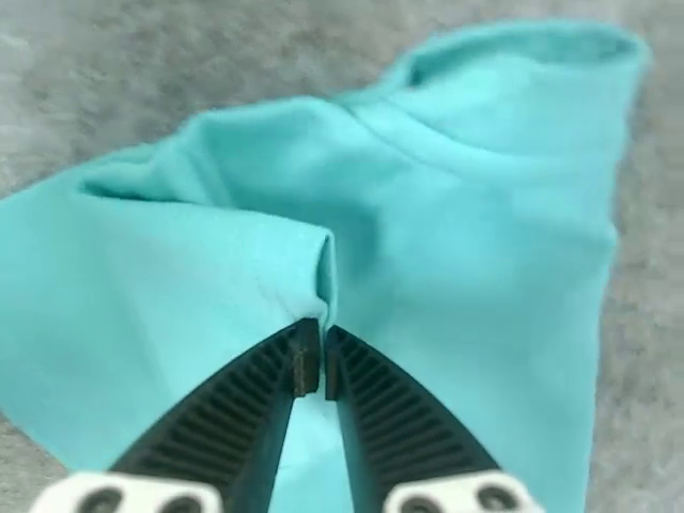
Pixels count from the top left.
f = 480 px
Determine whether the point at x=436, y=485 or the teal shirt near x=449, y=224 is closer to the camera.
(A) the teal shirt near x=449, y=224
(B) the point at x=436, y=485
B
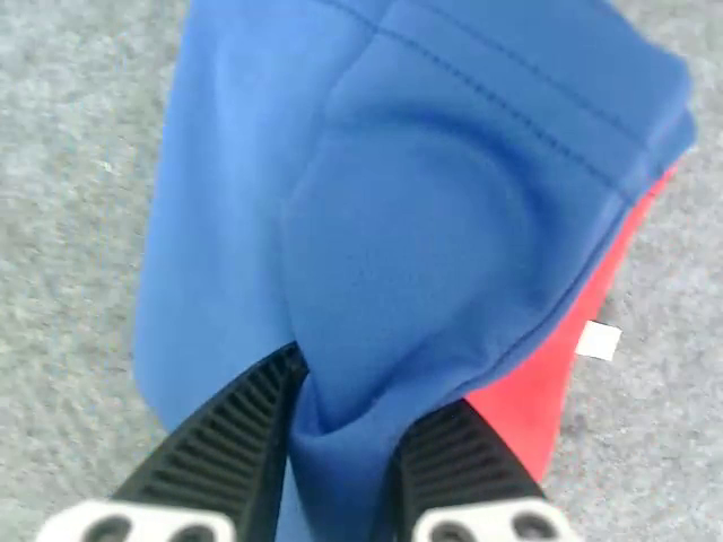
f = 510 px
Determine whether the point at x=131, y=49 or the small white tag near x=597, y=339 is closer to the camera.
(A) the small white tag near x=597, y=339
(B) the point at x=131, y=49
B
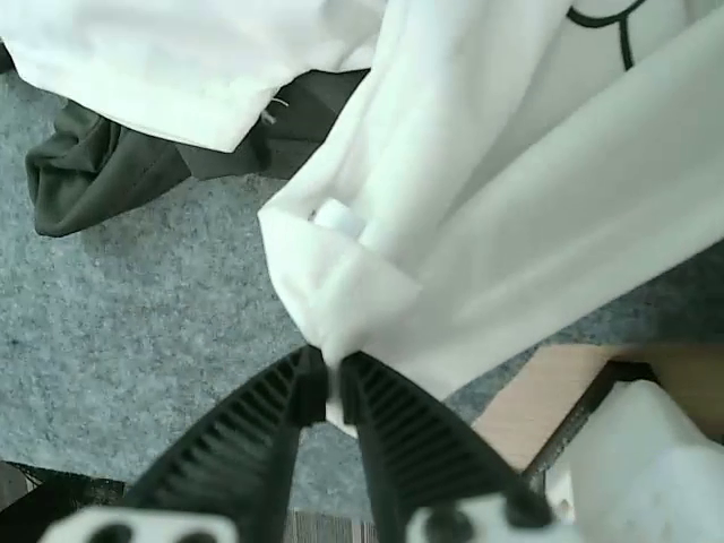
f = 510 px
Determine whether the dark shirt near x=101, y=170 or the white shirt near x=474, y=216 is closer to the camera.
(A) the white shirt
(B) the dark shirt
A
